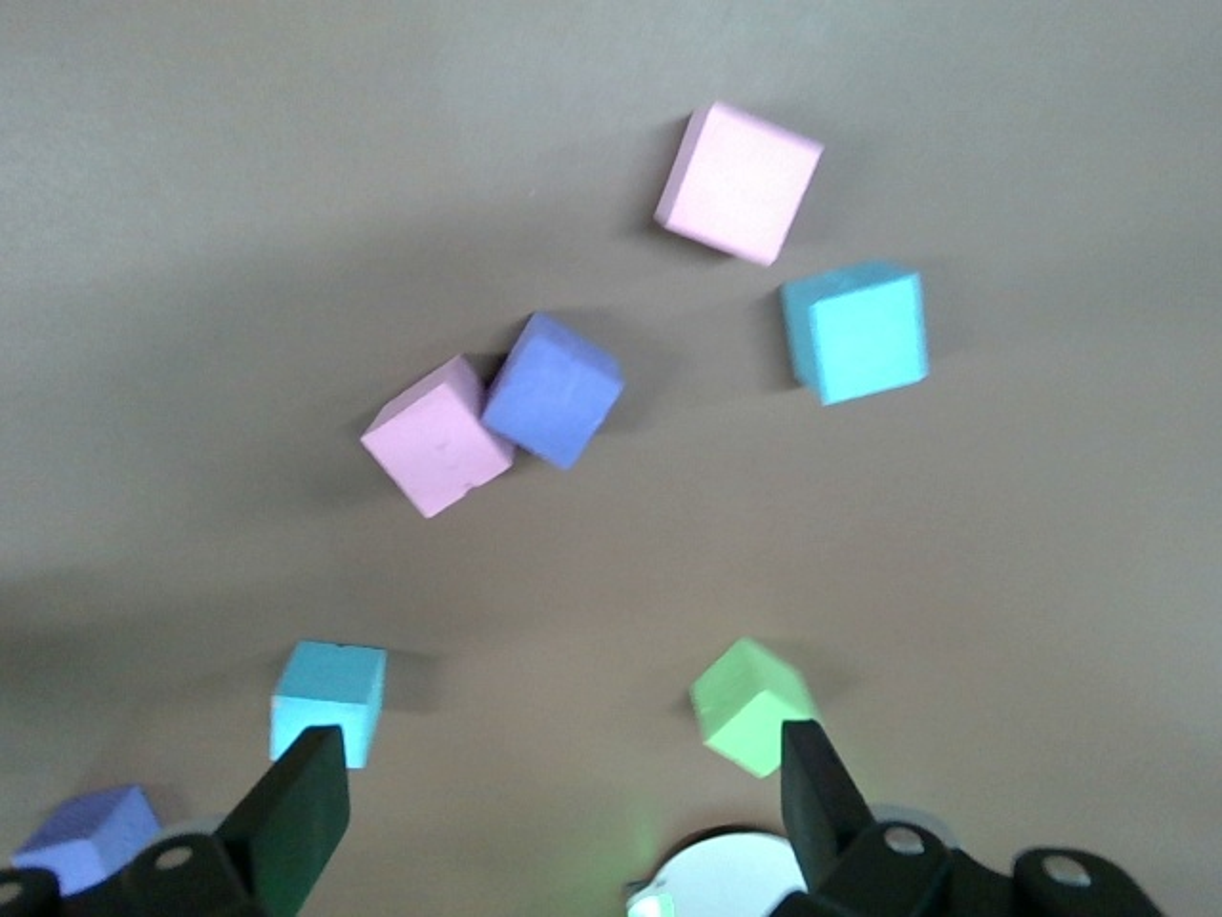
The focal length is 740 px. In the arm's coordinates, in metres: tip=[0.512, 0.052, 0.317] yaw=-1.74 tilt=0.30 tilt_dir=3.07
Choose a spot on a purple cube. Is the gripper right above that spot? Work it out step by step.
Purple cube: at (552, 388)
Going straight down, the gripper lands at: (573, 373)
Offset right in the picture: about -0.012 m
Offset up in the picture: about -0.008 m
Picture right, in the arm's axes = (cos(yaw), sin(yaw)) = (cos(-1.74), sin(-1.74)) = (-0.168, -0.986)
Picture up, in the arm's axes = (-sin(yaw), cos(yaw)) = (0.986, -0.168)
Move = offset right * picture right + offset up * picture up = -0.012 * (-0.168, -0.986) + (-0.008) * (0.986, -0.168) = (-0.006, 0.013) m
New position = tip + move = (0.512, 0.052) + (-0.006, 0.013) = (0.506, 0.065) m
Distance to move = sqrt((-0.006)^2 + 0.013^2) = 0.014 m
Lined up (within 0.02 m)? 0.014 < 0.02, so yes
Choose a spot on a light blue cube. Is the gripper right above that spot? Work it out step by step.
Light blue cube: at (852, 331)
Going straight down, the gripper lands at: (573, 373)
Offset right in the picture: about 0.154 m
Offset up in the picture: about 0.020 m
Picture right, in the arm's axes = (cos(yaw), sin(yaw)) = (cos(-1.74), sin(-1.74)) = (-0.168, -0.986)
Picture up, in the arm's axes = (-sin(yaw), cos(yaw)) = (0.986, -0.168)
Move = offset right * picture right + offset up * picture up = 0.154 * (-0.168, -0.986) + 0.020 * (0.986, -0.168) = (-0.006, -0.155) m
New position = tip + move = (0.512, 0.052) + (-0.006, -0.155) = (0.506, -0.103) m
Distance to move = sqrt((-0.006)^2 + (-0.155)^2) = 0.155 m
Lined up (within 0.02 m)? 0.155 >= 0.02, so no
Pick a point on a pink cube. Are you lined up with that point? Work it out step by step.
Pink cube: at (434, 436)
Going straight down, the gripper lands at: (573, 373)
Offset right in the picture: about -0.078 m
Offset up in the picture: about -0.034 m
Picture right, in the arm's axes = (cos(yaw), sin(yaw)) = (cos(-1.74), sin(-1.74)) = (-0.168, -0.986)
Picture up, in the arm's axes = (-sin(yaw), cos(yaw)) = (0.986, -0.168)
Move = offset right * picture right + offset up * picture up = -0.078 * (-0.168, -0.986) + (-0.034) * (0.986, -0.168) = (-0.020, 0.083) m
New position = tip + move = (0.512, 0.052) + (-0.020, 0.083) = (0.492, 0.135) m
Distance to move = sqrt((-0.020)^2 + 0.083^2) = 0.085 m
Lined up (within 0.02 m)? 0.085 >= 0.02, so no
